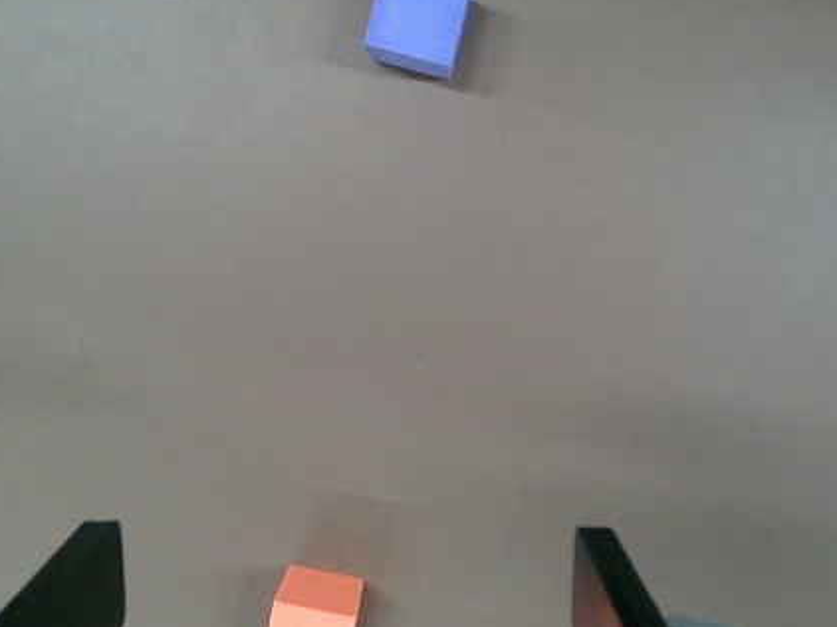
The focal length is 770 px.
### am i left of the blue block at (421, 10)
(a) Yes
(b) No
(a) Yes

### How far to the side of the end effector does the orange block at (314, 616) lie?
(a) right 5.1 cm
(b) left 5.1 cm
(b) left 5.1 cm

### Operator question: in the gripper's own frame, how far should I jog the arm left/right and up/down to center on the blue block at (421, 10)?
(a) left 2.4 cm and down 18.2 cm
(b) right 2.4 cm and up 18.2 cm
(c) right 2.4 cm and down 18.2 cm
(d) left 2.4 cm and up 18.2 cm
(b) right 2.4 cm and up 18.2 cm

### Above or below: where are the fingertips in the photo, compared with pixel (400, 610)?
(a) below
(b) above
(b) above

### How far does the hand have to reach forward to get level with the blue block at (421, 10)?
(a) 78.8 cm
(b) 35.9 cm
(b) 35.9 cm

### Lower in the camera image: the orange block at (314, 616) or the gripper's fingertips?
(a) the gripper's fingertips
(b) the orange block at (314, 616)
(b) the orange block at (314, 616)

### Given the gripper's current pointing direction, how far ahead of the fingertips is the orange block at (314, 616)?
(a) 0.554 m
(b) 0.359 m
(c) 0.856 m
(b) 0.359 m

